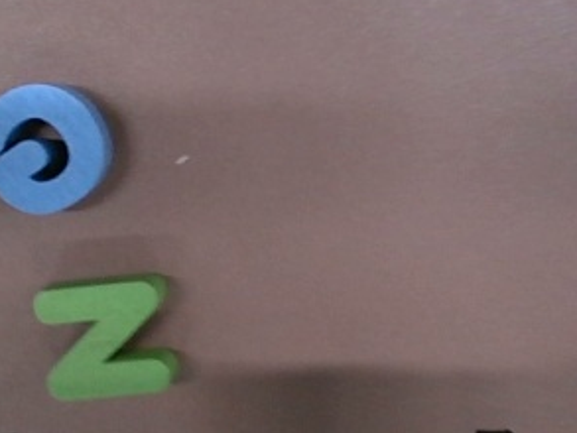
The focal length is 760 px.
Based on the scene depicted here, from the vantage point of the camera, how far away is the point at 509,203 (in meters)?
0.188

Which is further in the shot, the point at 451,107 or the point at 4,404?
the point at 4,404

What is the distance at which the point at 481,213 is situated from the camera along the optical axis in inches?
7.42

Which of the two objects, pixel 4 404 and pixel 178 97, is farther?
pixel 4 404

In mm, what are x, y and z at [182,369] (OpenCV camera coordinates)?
(-28, 40, 202)

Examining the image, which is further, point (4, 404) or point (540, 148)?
point (4, 404)

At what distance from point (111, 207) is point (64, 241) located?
15mm

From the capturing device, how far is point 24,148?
18.4 cm

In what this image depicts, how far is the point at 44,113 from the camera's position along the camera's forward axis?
182 millimetres

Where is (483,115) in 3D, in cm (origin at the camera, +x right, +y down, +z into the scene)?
(4.7, -2.5, 18.3)

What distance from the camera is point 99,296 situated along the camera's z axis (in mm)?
192

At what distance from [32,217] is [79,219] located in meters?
0.012

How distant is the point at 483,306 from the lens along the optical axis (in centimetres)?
19.4

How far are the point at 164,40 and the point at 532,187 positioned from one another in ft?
0.319

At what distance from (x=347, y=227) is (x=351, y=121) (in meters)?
0.027

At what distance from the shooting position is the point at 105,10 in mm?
183

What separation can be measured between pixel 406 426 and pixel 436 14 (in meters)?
0.105

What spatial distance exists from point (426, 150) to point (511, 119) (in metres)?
0.022

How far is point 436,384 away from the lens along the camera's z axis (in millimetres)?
199

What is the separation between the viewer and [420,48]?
18.1 cm

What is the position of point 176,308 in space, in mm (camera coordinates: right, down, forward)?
(-29, 23, 199)
